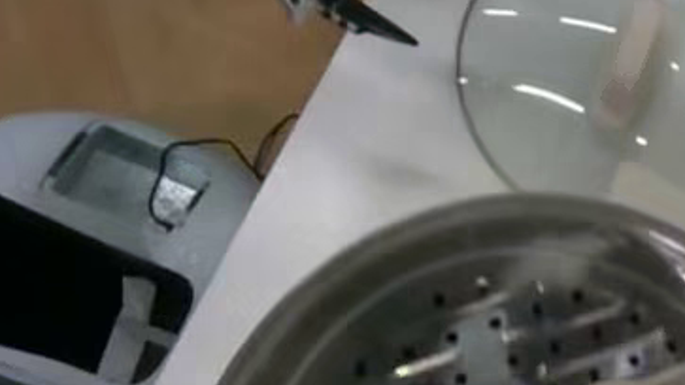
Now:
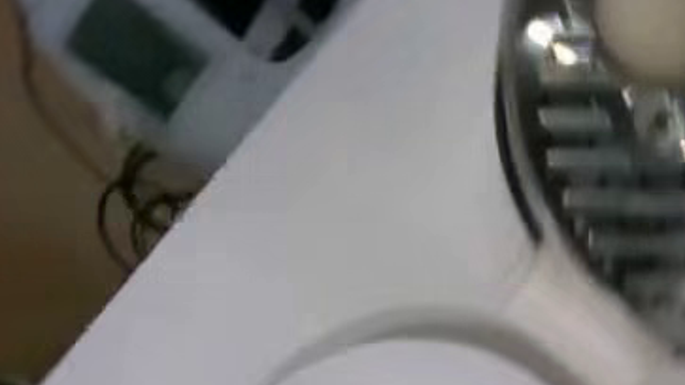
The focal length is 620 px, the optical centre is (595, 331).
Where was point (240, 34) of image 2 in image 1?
[94, 371]
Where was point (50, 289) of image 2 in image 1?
out of view
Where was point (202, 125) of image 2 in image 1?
out of view
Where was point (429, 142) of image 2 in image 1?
out of view
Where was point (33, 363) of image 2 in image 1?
out of view
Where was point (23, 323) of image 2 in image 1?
out of view
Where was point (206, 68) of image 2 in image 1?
out of view
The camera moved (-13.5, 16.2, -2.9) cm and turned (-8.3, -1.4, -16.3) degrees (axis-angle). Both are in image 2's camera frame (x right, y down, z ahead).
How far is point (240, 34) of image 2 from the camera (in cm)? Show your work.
Same point in image 1: (94, 371)
Lens distortion: small
Without the rotation = (94, 371) rotated by (8.3, 1.4, 16.3) degrees = (131, 142)
Disparity in x = 131 - 240 = -109 px
Pixels from centre = 131 - 595 = -464 px
Depth = (focal length * move right - pixels from centre * move ahead) / disparity = (620 * (-13.5) - (-464) * (-2.9)) / (-109) = (-8370 - 1345.6) / (-109) = -9715.6 / (-109) = 89.1 cm
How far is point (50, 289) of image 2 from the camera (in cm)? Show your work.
Same point in image 1: out of view, so can't triangulate
Estimated depth ≈ 106.0 cm
